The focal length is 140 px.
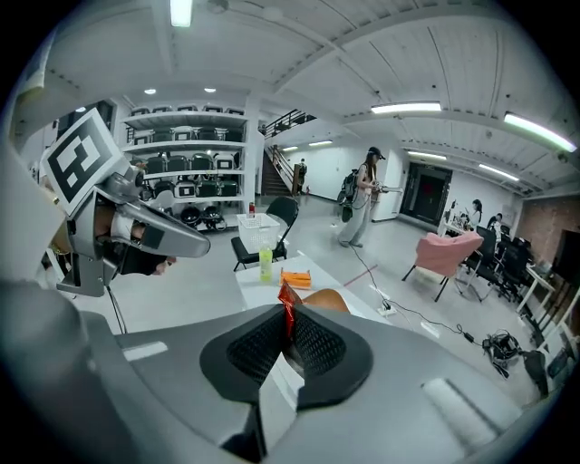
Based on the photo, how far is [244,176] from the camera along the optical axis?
232.6 centimetres

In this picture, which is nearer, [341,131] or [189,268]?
[189,268]

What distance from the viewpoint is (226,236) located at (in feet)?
6.86

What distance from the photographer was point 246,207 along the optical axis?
222.6cm

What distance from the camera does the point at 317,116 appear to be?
8.682ft

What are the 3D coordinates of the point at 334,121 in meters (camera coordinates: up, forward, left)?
(3.016, 2.896, -1.162)

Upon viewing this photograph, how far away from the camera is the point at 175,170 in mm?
1506

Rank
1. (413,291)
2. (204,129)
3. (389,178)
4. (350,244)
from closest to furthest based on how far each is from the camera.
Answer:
(413,291) < (204,129) < (350,244) < (389,178)

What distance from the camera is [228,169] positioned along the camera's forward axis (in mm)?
1859

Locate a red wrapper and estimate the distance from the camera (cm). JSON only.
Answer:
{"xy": [285, 302], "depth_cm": 10.4}

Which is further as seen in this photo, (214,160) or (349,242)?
(349,242)

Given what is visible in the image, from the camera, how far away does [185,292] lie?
1007mm

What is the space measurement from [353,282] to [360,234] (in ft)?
3.40

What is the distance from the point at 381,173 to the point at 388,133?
4.194 feet

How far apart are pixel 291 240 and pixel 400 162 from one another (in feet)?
16.00

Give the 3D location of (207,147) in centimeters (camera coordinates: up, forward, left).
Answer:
(141.8, 175.8, 131.6)

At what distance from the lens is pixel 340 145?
439.7 centimetres

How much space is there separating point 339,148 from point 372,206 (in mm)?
2550
